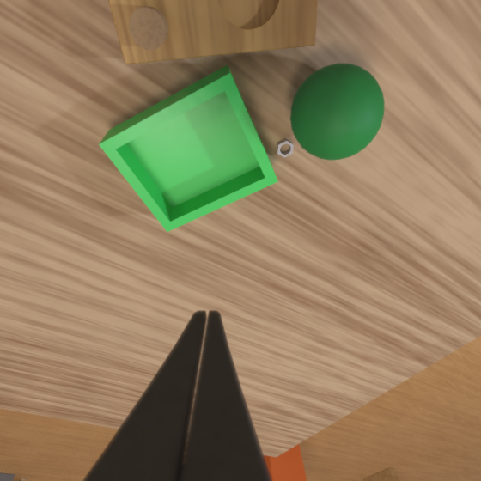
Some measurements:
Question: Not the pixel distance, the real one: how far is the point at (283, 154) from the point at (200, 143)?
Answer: 0.053 m

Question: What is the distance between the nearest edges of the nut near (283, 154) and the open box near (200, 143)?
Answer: 0.006 m

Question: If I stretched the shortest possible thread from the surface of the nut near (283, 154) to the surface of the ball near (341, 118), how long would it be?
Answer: 0.010 m

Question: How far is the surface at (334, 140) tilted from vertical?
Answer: 67 degrees

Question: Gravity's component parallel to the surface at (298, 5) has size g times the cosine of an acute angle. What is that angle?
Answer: 90 degrees

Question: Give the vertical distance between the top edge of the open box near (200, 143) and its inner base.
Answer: 0.017 m

